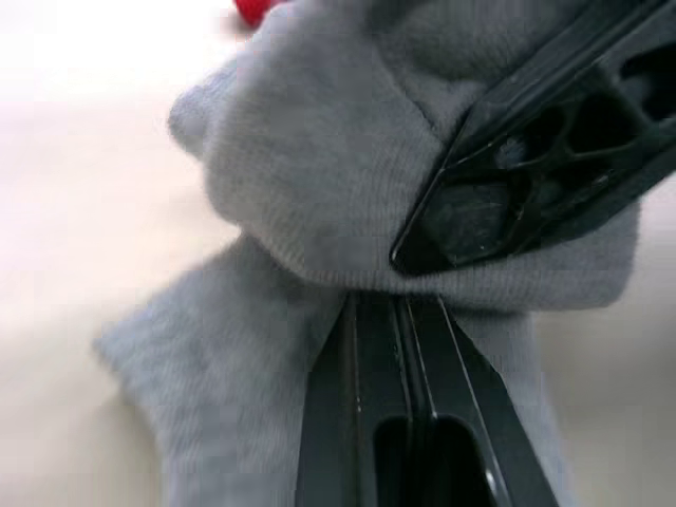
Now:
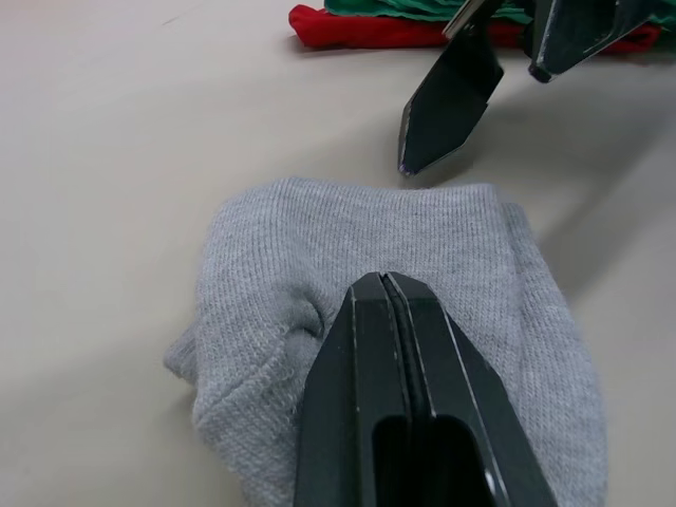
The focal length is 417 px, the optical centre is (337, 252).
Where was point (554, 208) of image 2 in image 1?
hidden
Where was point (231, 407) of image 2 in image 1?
moved
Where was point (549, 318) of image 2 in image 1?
hidden
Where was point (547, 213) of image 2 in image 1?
hidden
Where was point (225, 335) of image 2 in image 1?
moved
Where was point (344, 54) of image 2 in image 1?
hidden
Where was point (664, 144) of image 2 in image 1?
hidden
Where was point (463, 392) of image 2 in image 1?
on the gripper
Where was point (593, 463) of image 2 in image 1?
out of view
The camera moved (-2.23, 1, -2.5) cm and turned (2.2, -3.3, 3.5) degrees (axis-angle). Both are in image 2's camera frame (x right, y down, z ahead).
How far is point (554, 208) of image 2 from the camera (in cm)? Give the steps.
Match in image 1: hidden, so can't triangulate
Estimated depth ≈ 15.7 cm
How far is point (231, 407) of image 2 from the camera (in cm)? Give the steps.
Match in image 1: it moved, so can't triangulate
Estimated depth ≈ 6.9 cm
